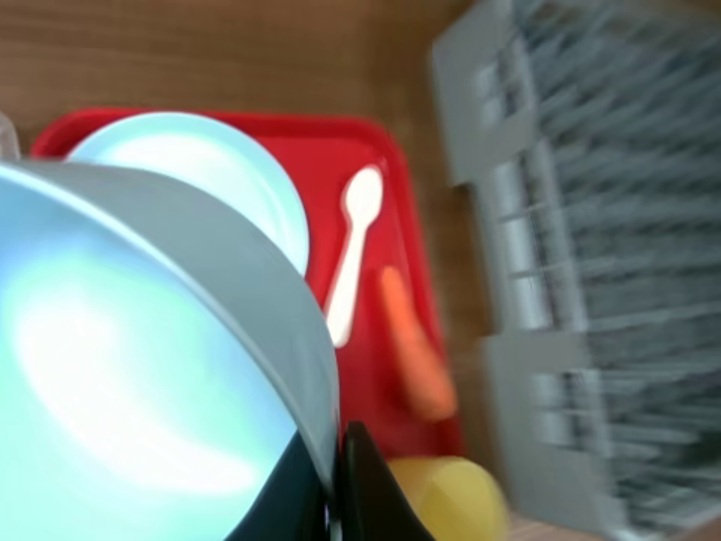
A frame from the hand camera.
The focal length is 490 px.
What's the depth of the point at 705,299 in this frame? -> 56.7 centimetres
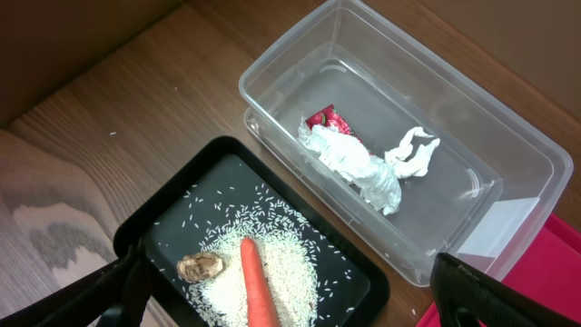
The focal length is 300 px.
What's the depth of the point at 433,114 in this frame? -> 40.2 centimetres
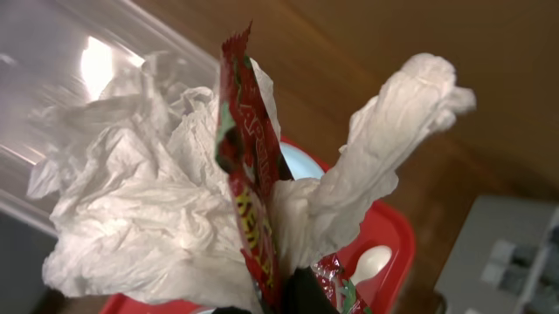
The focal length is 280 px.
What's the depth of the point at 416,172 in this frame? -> 40.9 centimetres
